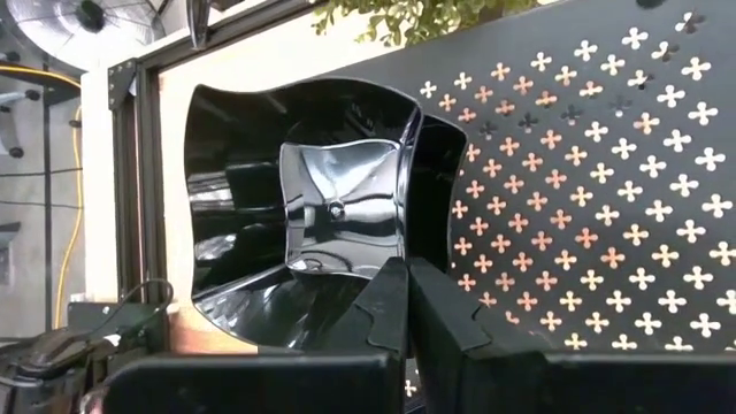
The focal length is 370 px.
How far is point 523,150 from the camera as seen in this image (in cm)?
15.3

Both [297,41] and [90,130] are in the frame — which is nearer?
[297,41]

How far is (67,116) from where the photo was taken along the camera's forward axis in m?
2.131

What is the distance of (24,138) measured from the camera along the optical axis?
2.362 metres

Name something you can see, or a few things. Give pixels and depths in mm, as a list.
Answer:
- glossy black wavy-rimmed square dish (316, 219): 139 mm

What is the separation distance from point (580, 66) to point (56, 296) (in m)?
2.832

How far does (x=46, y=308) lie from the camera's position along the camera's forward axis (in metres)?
2.193

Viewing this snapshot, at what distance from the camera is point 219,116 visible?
0.134 meters

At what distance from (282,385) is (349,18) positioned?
0.242m

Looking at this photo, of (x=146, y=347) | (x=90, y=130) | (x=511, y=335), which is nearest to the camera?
(x=511, y=335)

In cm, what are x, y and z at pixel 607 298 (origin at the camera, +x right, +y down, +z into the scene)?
(8.7, 3.4, 13.9)

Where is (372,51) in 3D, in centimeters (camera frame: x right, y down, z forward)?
(-0.2, -9.8, 23.3)

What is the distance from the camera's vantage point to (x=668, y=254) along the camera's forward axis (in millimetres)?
131

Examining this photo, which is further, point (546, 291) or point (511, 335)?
point (546, 291)

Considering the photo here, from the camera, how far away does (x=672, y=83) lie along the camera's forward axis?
132mm

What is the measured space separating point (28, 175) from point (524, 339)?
3181 mm

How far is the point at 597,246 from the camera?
0.141 metres

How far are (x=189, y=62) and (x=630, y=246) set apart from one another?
1.645 ft
